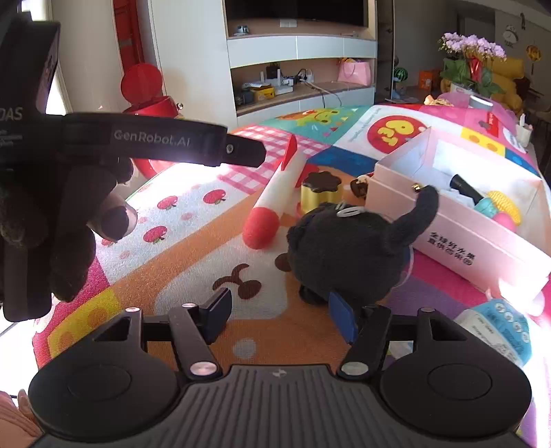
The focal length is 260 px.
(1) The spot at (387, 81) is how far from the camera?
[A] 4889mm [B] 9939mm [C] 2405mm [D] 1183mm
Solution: C
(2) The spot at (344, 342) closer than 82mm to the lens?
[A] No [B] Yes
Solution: A
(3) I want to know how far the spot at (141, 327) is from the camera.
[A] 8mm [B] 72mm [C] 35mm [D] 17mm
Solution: B
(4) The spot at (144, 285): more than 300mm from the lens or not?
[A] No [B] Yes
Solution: A
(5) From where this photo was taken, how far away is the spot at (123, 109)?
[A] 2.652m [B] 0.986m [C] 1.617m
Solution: B
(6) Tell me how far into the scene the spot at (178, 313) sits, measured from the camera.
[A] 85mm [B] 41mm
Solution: A
